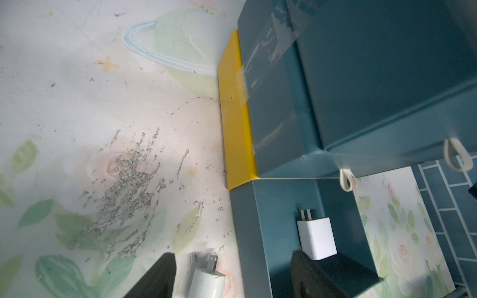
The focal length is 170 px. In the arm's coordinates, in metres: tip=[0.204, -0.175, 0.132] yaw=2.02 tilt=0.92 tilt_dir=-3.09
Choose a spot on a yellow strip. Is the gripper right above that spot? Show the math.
Yellow strip: pixel (237, 115)
Going straight down, the gripper lands at: (186, 237)
Offset right in the image ≈ 0.037 m
Offset up in the image ≈ 0.132 m
Image right, in the arm's axes = (cos(yaw), sin(yaw)) = (cos(2.02), sin(2.02)) = (-0.434, 0.901)
Image up, in the arm's axes = (-sin(yaw), cos(yaw)) = (-0.901, -0.434)
Move = offset right × image right + offset up × image up = 0.037 × (-0.434, 0.901) + 0.132 × (-0.901, -0.434) = (-0.135, -0.024) m
Goal = tip + move = (0.204, -0.175) + (-0.135, -0.024) = (0.069, -0.199) m
Distance to move = √((-0.135)² + (-0.024)²) = 0.137 m
Lined up (within 0.02 m)? 0.137 ≥ 0.02, so no
